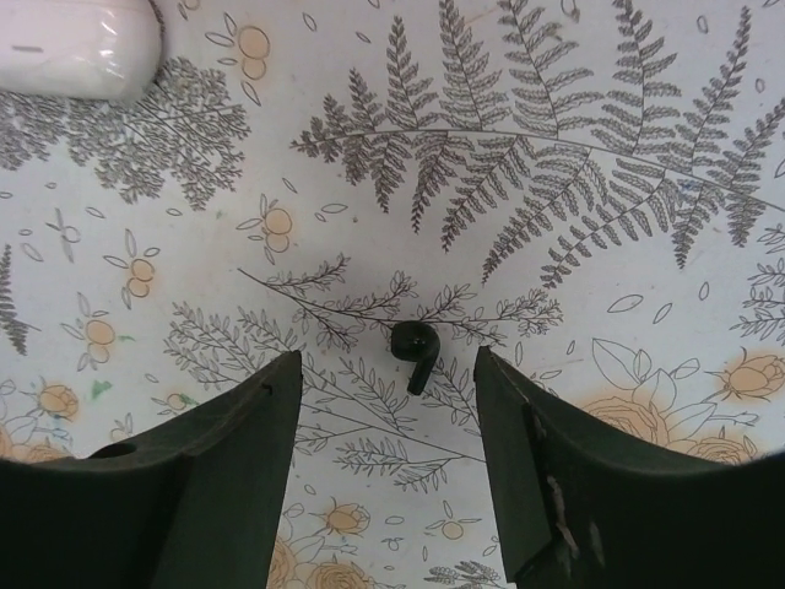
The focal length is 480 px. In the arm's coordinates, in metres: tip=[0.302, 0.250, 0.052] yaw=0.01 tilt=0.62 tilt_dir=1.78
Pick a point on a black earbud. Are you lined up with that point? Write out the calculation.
Black earbud: at (415, 340)
Spot straight below the gripper: (400, 331)
Offset right in the picture ≈ 0.006 m
Offset up in the picture ≈ -0.002 m
Picture right, in the arm's axes = (cos(yaw), sin(yaw)) = (cos(0.01), sin(0.01)) = (1.000, 0.010)
Picture up, in the arm's axes = (-sin(yaw), cos(yaw)) = (-0.010, 1.000)
Move = offset right · picture right + offset up · picture up = 0.006 · (1.000, 0.010) + (-0.002) · (-0.010, 1.000) = (0.006, -0.002) m
Goal = tip + move = (0.302, 0.250) + (0.006, -0.002) = (0.308, 0.248) m
Length of the move = √(0.006² + (-0.002)²) = 0.006 m
Lined up (within 0.02 m)? 0.006 < 0.02, so yes
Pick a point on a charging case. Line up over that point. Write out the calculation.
Charging case: at (64, 48)
Spot straight below the gripper: (400, 331)
Offset right in the picture ≈ -0.099 m
Offset up in the picture ≈ 0.093 m
Picture right, in the arm's axes = (cos(yaw), sin(yaw)) = (cos(0.01), sin(0.01)) = (1.000, 0.010)
Picture up, in the arm's axes = (-sin(yaw), cos(yaw)) = (-0.010, 1.000)
Move = offset right · picture right + offset up · picture up = -0.099 · (1.000, 0.010) + 0.093 · (-0.010, 1.000) = (-0.100, 0.092) m
Goal = tip + move = (0.302, 0.250) + (-0.100, 0.092) = (0.202, 0.342) m
Length of the move = √((-0.100)² + 0.092²) = 0.136 m
Lined up before moving (within 0.02 m)? 0.136 ≥ 0.02, so no
